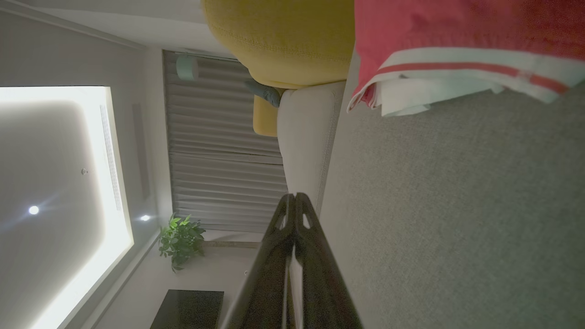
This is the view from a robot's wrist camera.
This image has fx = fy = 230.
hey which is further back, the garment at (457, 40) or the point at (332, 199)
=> the point at (332, 199)
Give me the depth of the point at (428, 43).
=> 109 millimetres
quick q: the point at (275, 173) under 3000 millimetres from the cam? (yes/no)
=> no
